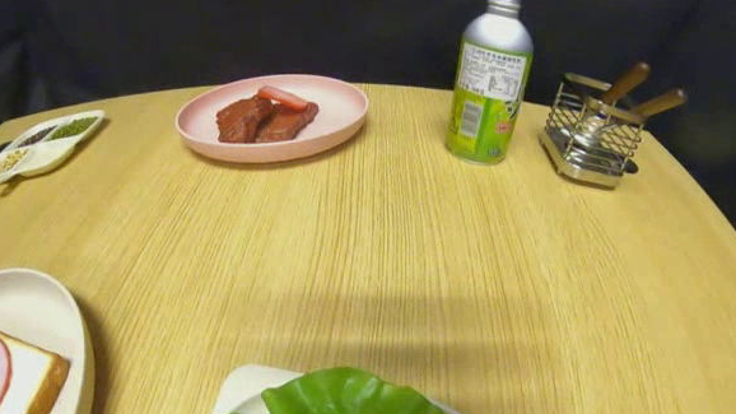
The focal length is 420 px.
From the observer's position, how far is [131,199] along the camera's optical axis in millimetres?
348

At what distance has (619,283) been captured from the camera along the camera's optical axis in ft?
0.930

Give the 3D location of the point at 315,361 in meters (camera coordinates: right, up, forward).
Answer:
(-0.029, -0.098, 0.217)

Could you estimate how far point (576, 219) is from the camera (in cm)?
34.3

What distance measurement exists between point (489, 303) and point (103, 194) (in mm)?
364

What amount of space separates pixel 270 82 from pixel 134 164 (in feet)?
0.705

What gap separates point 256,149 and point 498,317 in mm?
249

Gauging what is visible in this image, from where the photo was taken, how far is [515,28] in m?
0.306

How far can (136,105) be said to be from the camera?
1.817ft

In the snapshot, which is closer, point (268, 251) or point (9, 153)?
point (268, 251)

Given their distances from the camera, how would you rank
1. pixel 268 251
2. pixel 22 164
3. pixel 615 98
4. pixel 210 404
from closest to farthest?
pixel 210 404, pixel 268 251, pixel 615 98, pixel 22 164

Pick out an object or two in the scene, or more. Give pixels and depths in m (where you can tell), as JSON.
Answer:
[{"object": "green-labelled bottle", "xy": [489, 83], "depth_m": 0.336}, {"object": "small white tray", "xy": [248, 389], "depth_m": 0.191}, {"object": "small divided dish", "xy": [45, 144], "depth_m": 0.433}, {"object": "wire holder", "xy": [587, 140]}, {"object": "round white plate", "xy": [29, 299], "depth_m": 0.220}]

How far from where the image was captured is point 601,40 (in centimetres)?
53.3

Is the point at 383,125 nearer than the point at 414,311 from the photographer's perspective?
No

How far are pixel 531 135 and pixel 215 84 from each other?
0.521 metres

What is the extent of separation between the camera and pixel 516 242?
31.3cm

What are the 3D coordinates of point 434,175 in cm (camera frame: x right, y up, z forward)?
(6.1, 3.5, 37.9)

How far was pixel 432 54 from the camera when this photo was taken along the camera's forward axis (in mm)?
598
